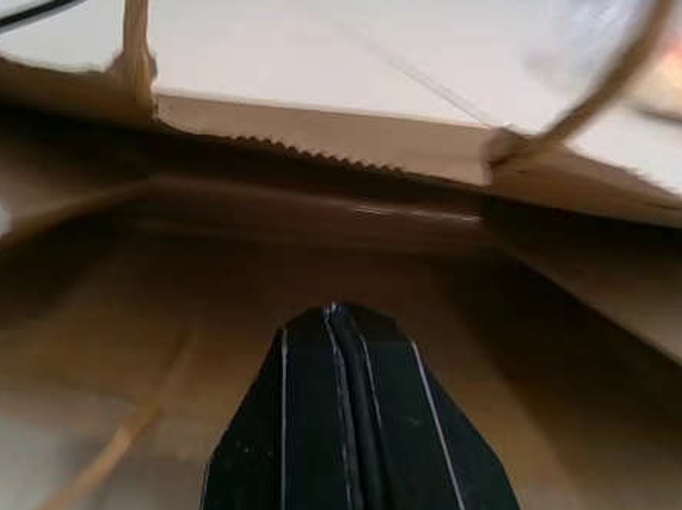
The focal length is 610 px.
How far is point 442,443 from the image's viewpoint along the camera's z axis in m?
0.063

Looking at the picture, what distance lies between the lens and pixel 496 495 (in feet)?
0.196

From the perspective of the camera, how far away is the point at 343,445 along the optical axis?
0.199ft

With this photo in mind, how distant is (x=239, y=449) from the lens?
0.199 ft

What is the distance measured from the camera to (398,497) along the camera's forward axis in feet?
0.186

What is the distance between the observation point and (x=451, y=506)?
57 mm

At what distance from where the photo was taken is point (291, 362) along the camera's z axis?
0.231ft
